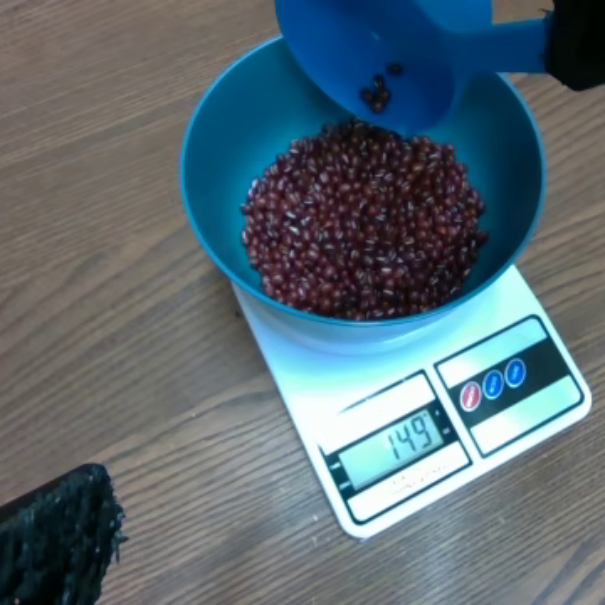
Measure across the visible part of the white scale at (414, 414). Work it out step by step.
True span ≈ 15.2 cm
Opposite edges: (291, 417), (536, 300)
Apparent span = √((536 − 291)² + (417 − 300)²) = 272 px
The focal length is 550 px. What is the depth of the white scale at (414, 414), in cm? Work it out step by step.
Distance from the camera = focal length × true span ÷ apparent span = 550 × 15.2 ÷ 272 = 30.7 cm
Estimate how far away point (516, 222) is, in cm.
26.3
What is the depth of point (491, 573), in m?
0.278
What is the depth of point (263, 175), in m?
0.304
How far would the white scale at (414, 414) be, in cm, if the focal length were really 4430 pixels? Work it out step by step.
Distance from the camera = focal length × true span ÷ apparent span = 4430 × 15.2 ÷ 272 = 247.6 cm
